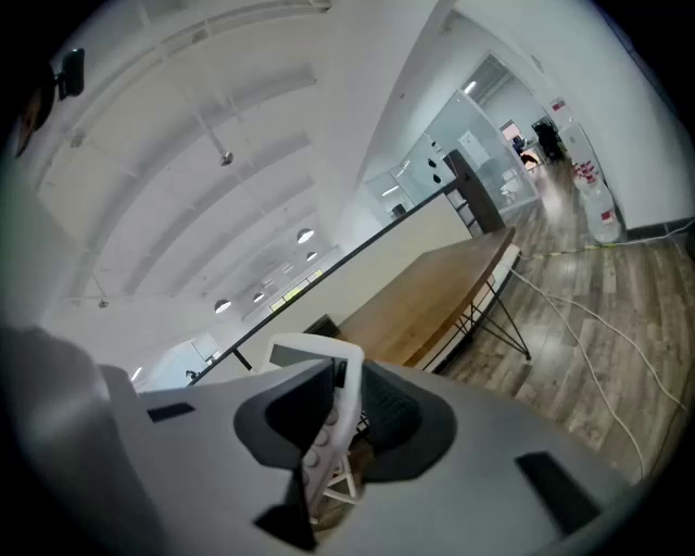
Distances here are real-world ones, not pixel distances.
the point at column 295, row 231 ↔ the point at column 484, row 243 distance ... 529.0 centimetres.
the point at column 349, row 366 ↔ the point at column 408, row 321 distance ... 40.2 centimetres.
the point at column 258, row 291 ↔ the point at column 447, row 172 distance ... 695.2 centimetres.
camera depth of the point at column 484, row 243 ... 51.4 centimetres.
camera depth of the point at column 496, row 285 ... 115.0 centimetres.
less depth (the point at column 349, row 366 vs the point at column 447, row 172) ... The point at column 349, row 366.
